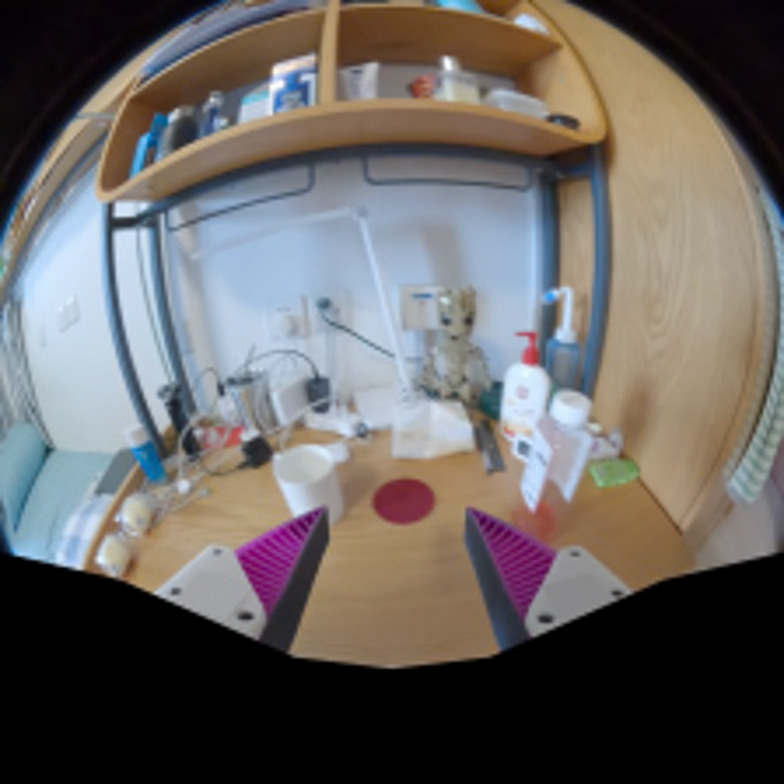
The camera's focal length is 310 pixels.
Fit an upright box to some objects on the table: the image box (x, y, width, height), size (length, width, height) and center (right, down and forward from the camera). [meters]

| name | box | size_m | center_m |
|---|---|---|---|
| white mug | [273, 444, 70, 81] | [0.080, 0.079, 0.088] | [-0.107, 0.126, 0.376] |

